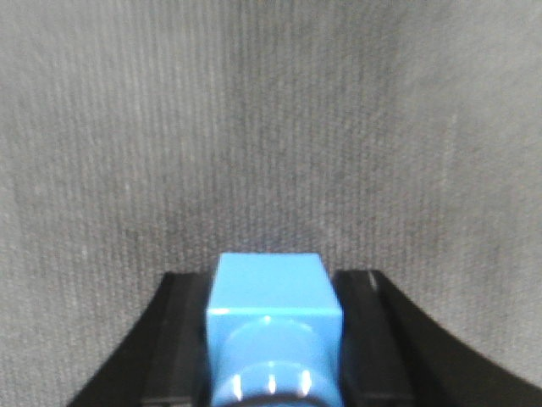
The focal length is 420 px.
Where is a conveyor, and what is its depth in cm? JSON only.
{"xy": [271, 127], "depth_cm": 13.9}
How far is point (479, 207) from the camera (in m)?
0.148
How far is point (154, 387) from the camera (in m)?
0.070
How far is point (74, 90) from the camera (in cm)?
13.6
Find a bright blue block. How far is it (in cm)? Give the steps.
Location: (271, 326)
Edge pixels: (206, 330), (341, 330)
Apparent span = 341 - 206 = 135 px
Actual span ~ 2.8 cm
Depth = focal length * actual span / apparent span = 420 * 2.8 / 135 = 8.7 cm
